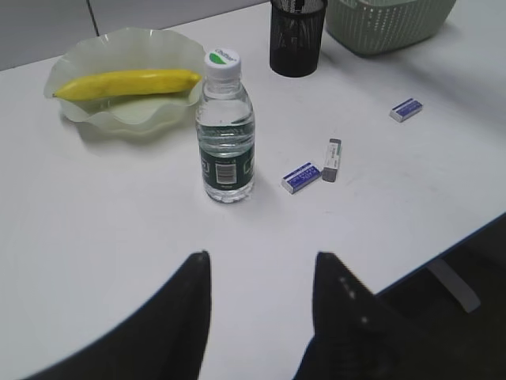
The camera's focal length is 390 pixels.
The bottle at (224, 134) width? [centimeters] 6 cm
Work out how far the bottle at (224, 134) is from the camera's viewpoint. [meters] 0.36 m
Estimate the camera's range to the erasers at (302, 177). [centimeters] 45 cm
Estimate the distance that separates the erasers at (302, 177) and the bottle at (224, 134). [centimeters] 13 cm
